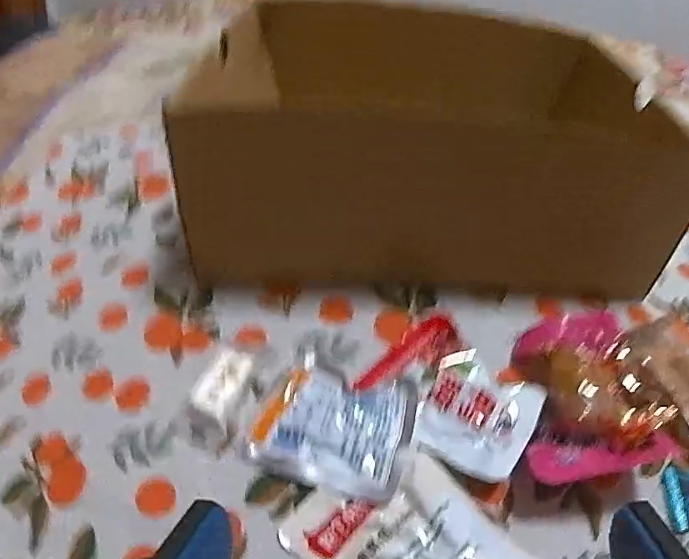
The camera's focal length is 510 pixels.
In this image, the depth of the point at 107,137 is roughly 46.5 cm.
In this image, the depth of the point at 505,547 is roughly 19.3 cm.
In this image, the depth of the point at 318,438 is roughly 23.0 cm.
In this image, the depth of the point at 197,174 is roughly 25.6 cm.
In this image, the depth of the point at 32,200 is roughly 38.7 cm.
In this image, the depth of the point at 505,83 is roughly 44.7 cm.
